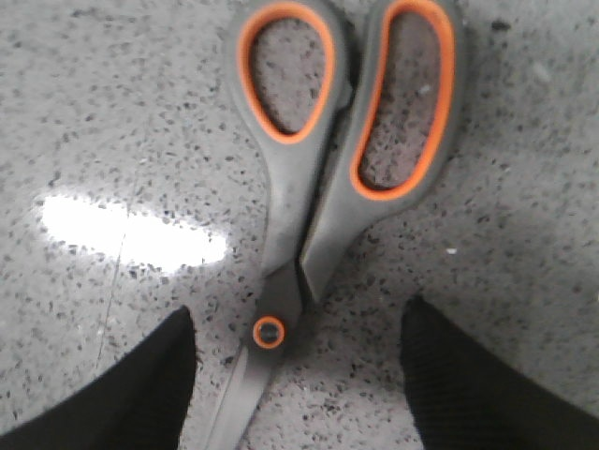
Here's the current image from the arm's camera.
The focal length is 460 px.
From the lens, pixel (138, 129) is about 15 cm away.
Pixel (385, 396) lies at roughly 16 cm from the camera.
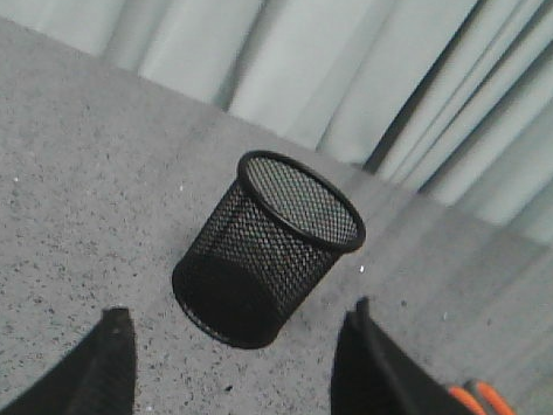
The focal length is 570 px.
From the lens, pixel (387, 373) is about 9 cm away.
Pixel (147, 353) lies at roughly 31 cm from the camera.
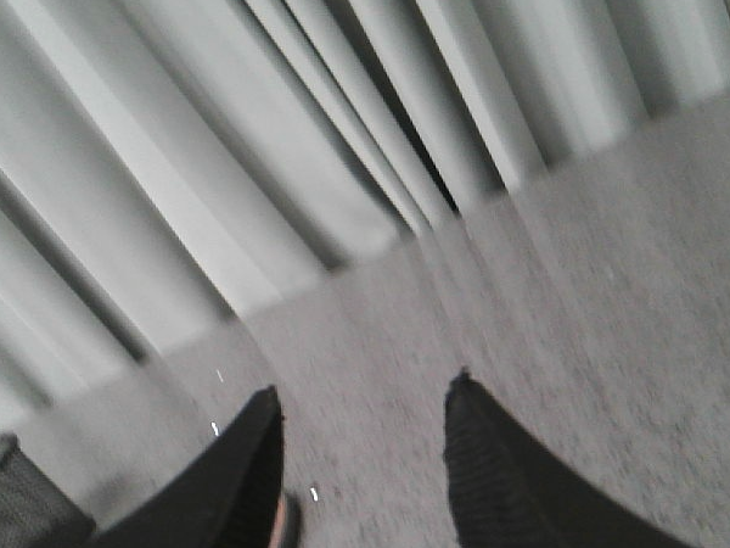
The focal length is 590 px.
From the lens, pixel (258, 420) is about 10 cm away.
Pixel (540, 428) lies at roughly 33 cm from the camera.
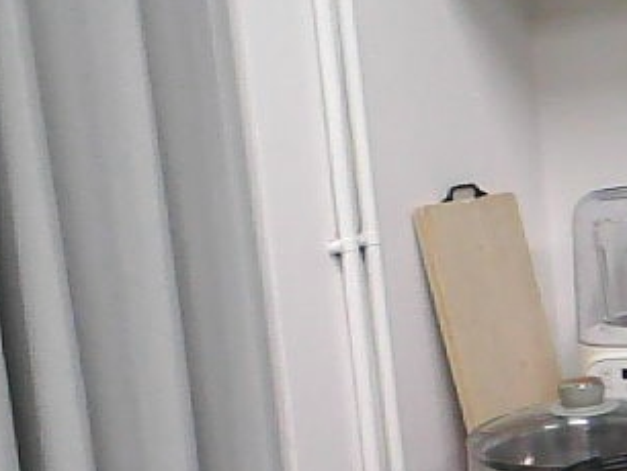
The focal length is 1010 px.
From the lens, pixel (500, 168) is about 144 cm away.
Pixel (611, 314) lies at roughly 136 cm from the camera.
